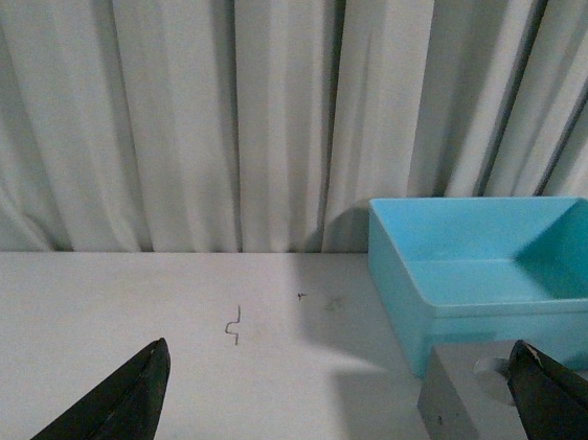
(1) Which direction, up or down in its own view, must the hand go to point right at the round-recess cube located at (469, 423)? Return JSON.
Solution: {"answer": "down"}
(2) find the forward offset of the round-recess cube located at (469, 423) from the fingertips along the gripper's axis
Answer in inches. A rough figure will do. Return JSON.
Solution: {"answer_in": 5}
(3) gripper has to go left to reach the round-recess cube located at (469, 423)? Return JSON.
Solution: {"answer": false}
